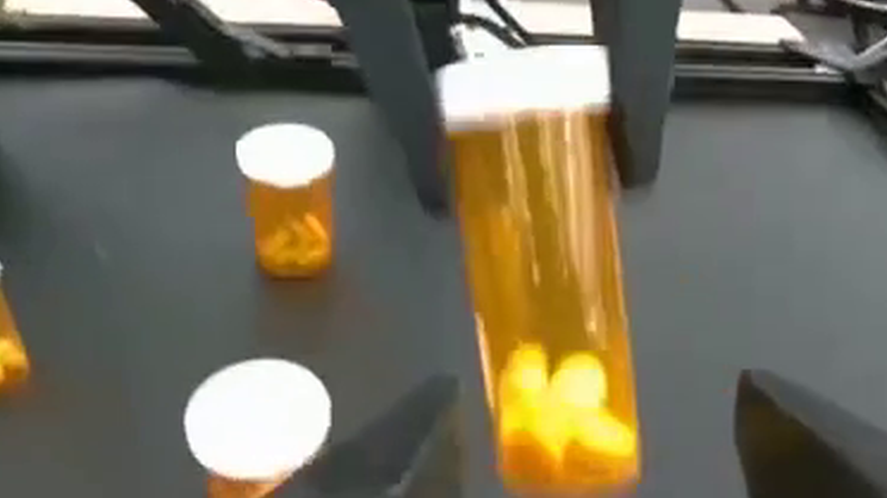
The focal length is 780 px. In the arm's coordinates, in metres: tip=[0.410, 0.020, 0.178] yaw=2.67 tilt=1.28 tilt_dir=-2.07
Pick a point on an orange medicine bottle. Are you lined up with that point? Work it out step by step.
Orange medicine bottle: at (547, 313)
Going straight down, the gripper lands at: (597, 416)
Gap right in the image ≈ -0.008 m
Gap up in the image ≈ 0.009 m
Image right, in the arm's axes = (cos(yaw), sin(yaw)) = (cos(2.67), sin(2.67)) = (-0.891, 0.454)
Image up, in the arm's axes = (-sin(yaw), cos(yaw)) = (-0.454, -0.891)
Move = gap right * image right + gap up * image up = -0.008 * (-0.891, 0.454) + 0.009 * (-0.454, -0.891) = (0.003, -0.012) m
Goal = tip + move = (0.410, 0.020) + (0.003, -0.012) = (0.413, 0.008) m
Length of the move = sqrt(0.003^2 + (-0.012)^2) = 0.012 m
Lined up (within 0.02 m)? 0.012 < 0.02, so yes
